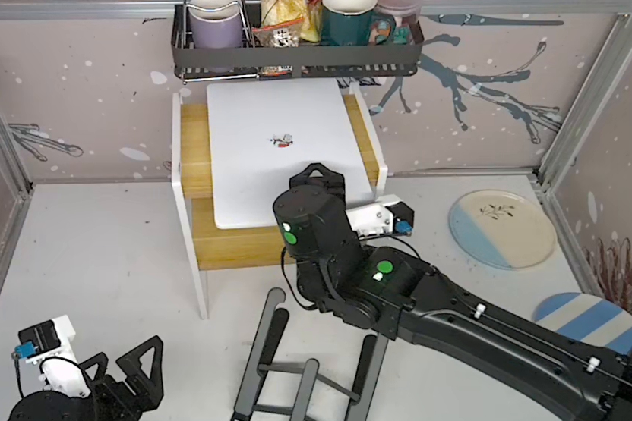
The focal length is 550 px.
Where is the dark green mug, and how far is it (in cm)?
(348, 12), 81.2 cm
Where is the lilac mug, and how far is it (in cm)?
(215, 15), 82.2 cm
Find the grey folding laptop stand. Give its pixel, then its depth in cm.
(297, 391), 86.3 cm
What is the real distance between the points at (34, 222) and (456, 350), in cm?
95.7
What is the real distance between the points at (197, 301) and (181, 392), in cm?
15.2
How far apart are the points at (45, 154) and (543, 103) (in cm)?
108.6
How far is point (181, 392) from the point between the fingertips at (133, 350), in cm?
25.6
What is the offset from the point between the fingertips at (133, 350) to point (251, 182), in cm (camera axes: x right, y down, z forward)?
14.6, -21.4, 6.2
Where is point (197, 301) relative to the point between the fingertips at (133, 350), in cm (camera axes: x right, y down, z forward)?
5.1, -2.3, 26.6
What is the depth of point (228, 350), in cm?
96.7
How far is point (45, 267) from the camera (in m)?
1.087
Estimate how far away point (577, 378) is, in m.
0.453
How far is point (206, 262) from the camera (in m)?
0.892
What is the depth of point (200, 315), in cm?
99.8
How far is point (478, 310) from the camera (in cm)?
50.5
